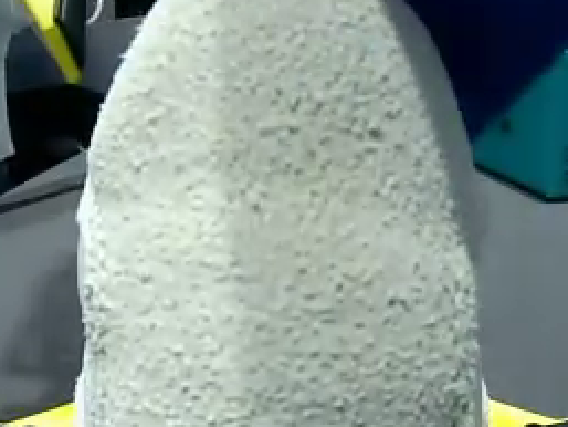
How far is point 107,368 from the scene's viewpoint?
0.200 feet

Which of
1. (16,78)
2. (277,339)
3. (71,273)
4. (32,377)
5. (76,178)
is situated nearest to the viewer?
(277,339)

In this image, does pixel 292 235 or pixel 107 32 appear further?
pixel 107 32

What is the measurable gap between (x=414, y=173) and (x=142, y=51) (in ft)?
0.15

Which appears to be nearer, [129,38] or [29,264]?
[29,264]

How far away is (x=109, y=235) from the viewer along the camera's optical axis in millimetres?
64

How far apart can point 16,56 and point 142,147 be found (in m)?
2.92

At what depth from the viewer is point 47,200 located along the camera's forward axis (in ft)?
1.67

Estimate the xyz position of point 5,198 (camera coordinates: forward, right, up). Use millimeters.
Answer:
(542, -368, 24)

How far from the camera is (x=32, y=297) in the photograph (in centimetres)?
25.5

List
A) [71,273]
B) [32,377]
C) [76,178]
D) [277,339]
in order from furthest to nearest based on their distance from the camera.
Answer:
[76,178] → [71,273] → [32,377] → [277,339]

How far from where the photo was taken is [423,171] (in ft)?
0.21

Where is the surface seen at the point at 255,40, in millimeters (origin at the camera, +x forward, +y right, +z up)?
(64, -4, 25)

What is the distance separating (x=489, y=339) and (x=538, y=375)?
0.03 m

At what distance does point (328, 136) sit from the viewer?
6.2 centimetres

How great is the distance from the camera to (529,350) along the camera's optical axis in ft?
0.58

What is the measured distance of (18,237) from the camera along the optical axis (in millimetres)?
374

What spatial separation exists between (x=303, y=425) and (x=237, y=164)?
0.04 meters

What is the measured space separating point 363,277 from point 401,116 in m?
0.02

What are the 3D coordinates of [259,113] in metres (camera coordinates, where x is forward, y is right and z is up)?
(0.063, -0.003, 0.014)

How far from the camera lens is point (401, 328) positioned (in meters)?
0.06

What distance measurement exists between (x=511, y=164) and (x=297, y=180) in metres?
0.46

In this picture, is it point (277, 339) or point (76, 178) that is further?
point (76, 178)
